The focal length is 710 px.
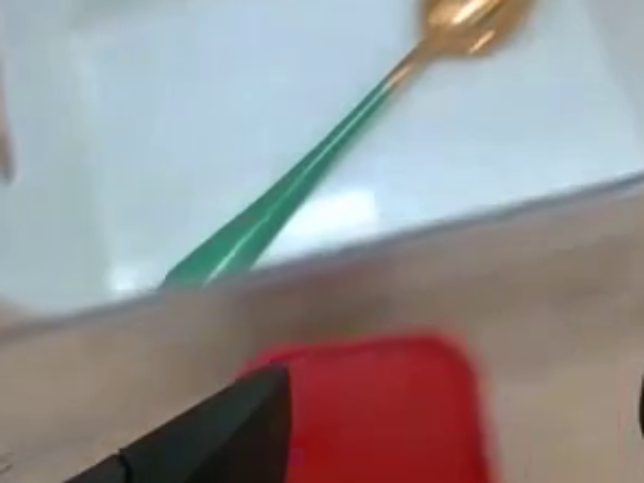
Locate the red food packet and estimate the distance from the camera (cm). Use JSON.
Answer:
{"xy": [364, 462], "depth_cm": 12.1}

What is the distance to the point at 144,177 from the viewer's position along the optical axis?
0.229 metres

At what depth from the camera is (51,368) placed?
215mm

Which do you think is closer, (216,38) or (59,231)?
(59,231)

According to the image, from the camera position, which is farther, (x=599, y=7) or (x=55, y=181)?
(x=599, y=7)

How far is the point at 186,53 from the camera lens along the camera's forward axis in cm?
24.2

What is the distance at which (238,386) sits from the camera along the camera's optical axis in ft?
0.316

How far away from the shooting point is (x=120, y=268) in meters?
0.221

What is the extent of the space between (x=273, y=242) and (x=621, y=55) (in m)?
0.136

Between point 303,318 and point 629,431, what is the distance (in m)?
0.107

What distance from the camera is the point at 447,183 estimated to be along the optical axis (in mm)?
228

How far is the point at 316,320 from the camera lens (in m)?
0.217

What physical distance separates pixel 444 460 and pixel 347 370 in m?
0.023

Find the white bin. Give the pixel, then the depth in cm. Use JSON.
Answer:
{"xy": [18, 266], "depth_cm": 15.8}

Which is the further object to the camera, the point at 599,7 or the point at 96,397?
the point at 599,7

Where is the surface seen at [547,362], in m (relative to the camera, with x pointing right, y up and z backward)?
(0.071, -0.038, -0.213)

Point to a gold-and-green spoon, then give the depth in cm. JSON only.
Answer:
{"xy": [390, 81], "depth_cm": 23.3}

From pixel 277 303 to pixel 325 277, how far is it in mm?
17

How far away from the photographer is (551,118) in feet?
0.770

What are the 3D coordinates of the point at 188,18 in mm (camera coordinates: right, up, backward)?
(-44, 74, -246)
